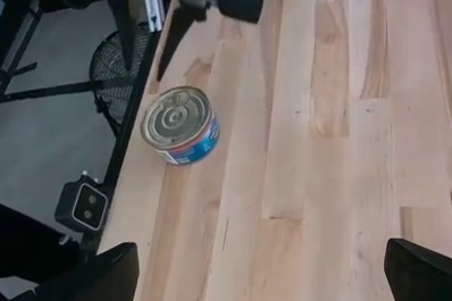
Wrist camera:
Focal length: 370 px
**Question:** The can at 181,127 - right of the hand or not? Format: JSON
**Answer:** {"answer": false}

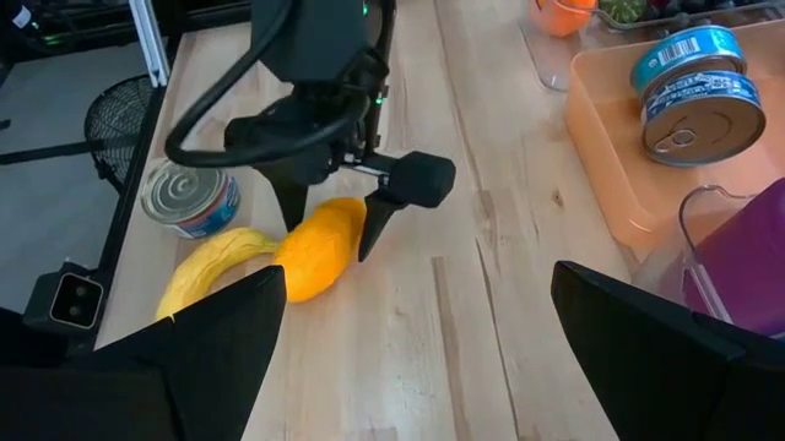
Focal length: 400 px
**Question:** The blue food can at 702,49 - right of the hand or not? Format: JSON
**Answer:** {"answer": true}

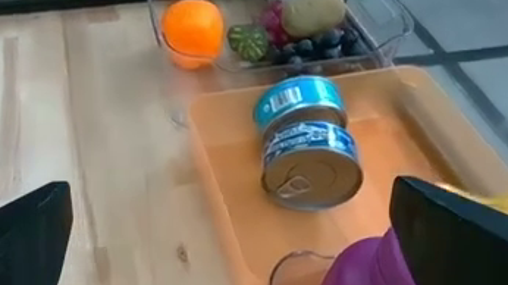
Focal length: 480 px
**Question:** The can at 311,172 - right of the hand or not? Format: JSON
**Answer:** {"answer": true}

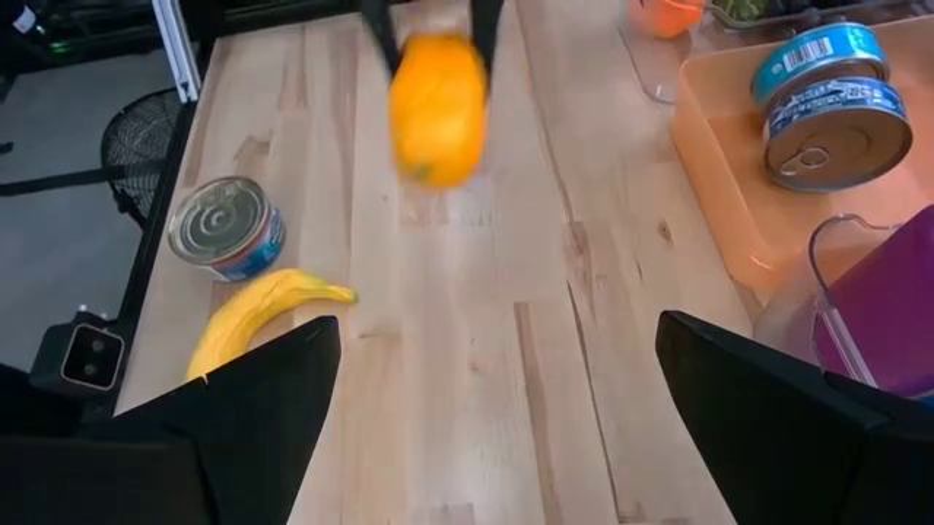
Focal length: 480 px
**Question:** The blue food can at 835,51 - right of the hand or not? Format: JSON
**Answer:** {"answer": true}

